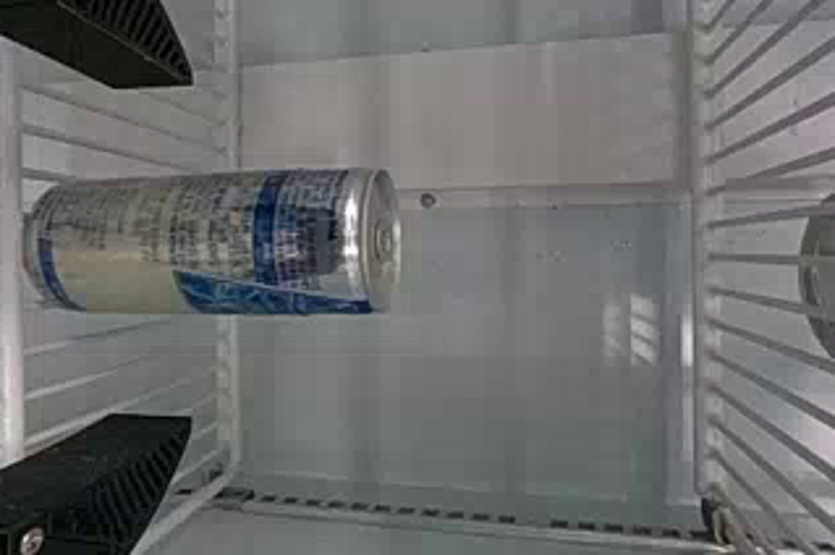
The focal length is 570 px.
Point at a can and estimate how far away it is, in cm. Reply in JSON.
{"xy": [265, 242], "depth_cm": 18.4}
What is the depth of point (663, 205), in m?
0.330
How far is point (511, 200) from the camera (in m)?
0.345
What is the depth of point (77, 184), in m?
0.216
